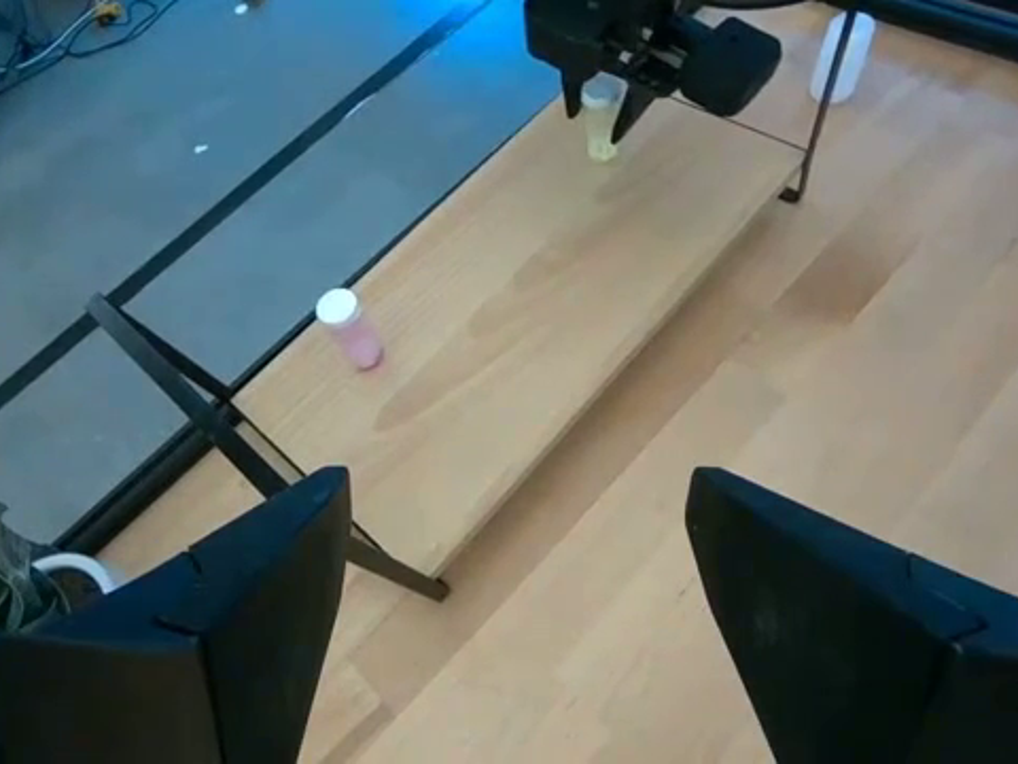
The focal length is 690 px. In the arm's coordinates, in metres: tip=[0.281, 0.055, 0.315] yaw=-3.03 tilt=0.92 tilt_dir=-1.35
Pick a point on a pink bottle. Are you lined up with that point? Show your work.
Pink bottle: at (336, 308)
Spot straight below the gripper: (555, 735)
Offset right in the picture ~ -0.117 m
Offset up in the picture ~ 0.231 m
Picture right, in the arm's axes = (cos(yaw), sin(yaw)) = (cos(-3.03), sin(-3.03)) = (-0.994, -0.111)
Picture up, in the arm's axes = (-sin(yaw), cos(yaw)) = (0.111, -0.994)
Move = offset right * picture right + offset up * picture up = -0.117 * (-0.994, -0.111) + 0.231 * (0.111, -0.994) = (0.142, -0.217) m
New position = tip + move = (0.281, 0.055) + (0.142, -0.217) = (0.423, -0.162) m
Length of the move = sqrt(0.142**2 + (-0.217)**2) = 0.259 m
Lined up (within 0.02 m)? 0.259 >= 0.02, so no
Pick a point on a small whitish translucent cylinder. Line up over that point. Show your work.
Small whitish translucent cylinder: at (601, 109)
Spot straight below the gripper: (555, 735)
Offset right in the picture ~ 0.065 m
Offset up in the picture ~ 0.383 m
Picture right, in the arm's axes = (cos(yaw), sin(yaw)) = (cos(-3.03), sin(-3.03)) = (-0.994, -0.111)
Picture up, in the arm's axes = (-sin(yaw), cos(yaw)) = (0.111, -0.994)
Move = offset right * picture right + offset up * picture up = 0.065 * (-0.994, -0.111) + 0.383 * (0.111, -0.994) = (-0.022, -0.388) m
New position = tip + move = (0.281, 0.055) + (-0.022, -0.388) = (0.259, -0.333) m
Length of the move = sqrt((-0.022)**2 + (-0.388)**2) = 0.389 m
Already lined up (within 0.02 m)? 0.389 >= 0.02, so no
